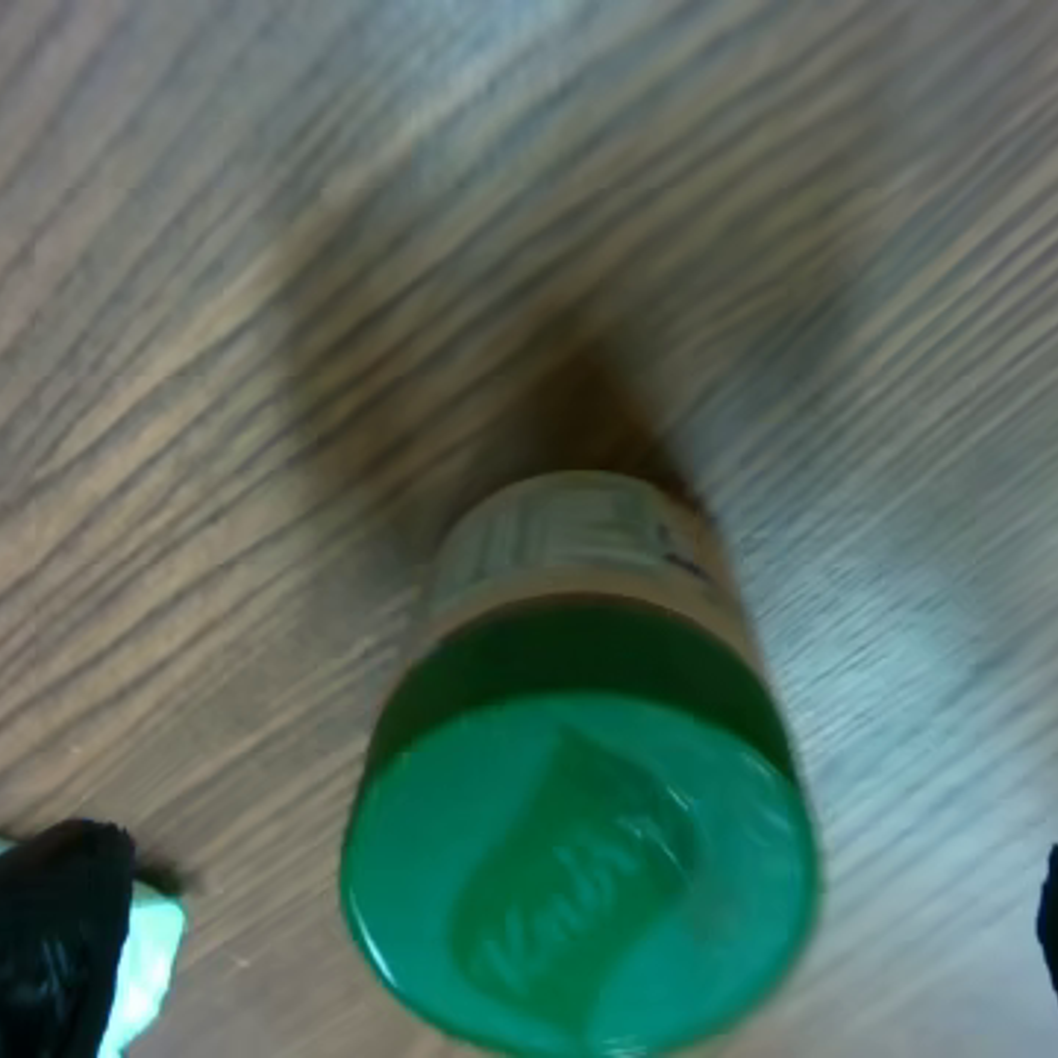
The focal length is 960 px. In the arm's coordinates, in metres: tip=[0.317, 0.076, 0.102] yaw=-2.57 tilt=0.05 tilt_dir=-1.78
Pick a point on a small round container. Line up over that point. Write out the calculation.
Small round container: pixel (577, 877)
Going straight down, the gripper lands at: (584, 737)
Offset right in the picture ≈ -0.002 m
Offset up in the picture ≈ -0.021 m
Picture right, in the arm's axes = (cos(yaw), sin(yaw)) = (cos(-2.57), sin(-2.57)) = (-0.841, -0.541)
Picture up, in the arm's axes = (-sin(yaw), cos(yaw)) = (0.541, -0.841)
Move = offset right × picture right + offset up × picture up = -0.002 × (-0.841, -0.541) + (-0.021) × (0.541, -0.841) = (-0.010, 0.019) m
Goal = tip + move = (0.317, 0.076) + (-0.010, 0.019) = (0.307, 0.095) m
Distance to move = √((-0.010)² + 0.019²) = 0.021 m
Lined up to begin with (within 0.02 m)? 0.021 ≥ 0.02, so no
